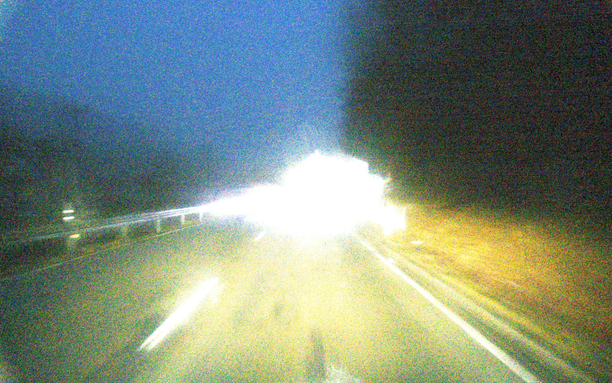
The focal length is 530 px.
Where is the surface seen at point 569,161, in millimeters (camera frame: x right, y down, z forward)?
(6180, -682, 12460)

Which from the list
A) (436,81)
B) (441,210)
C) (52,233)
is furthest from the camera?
(436,81)

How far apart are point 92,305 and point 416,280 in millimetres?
5224

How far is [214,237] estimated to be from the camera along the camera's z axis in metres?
18.2

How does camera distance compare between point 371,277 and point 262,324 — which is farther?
point 371,277

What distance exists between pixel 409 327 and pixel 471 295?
71.2 inches

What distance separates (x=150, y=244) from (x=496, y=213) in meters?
9.60

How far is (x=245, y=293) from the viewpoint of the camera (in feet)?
26.0

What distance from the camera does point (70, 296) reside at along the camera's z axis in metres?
7.79

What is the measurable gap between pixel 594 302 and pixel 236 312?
432 centimetres

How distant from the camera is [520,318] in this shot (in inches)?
238

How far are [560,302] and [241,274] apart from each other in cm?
541

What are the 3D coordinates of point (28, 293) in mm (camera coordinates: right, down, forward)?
(-4188, 1466, 8158)

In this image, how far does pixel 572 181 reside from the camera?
1168 centimetres

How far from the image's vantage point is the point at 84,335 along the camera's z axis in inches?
230

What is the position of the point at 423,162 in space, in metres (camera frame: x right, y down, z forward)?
(4.88, -1.16, 22.03)

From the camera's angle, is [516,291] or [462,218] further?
[462,218]

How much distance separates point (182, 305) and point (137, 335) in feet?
4.26

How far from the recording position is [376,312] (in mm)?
6820

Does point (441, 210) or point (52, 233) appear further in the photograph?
point (441, 210)

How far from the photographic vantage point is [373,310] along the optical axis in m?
6.94

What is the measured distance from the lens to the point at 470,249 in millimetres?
11475

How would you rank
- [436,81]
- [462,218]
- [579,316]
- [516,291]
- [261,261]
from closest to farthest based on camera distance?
[579,316]
[516,291]
[261,261]
[462,218]
[436,81]
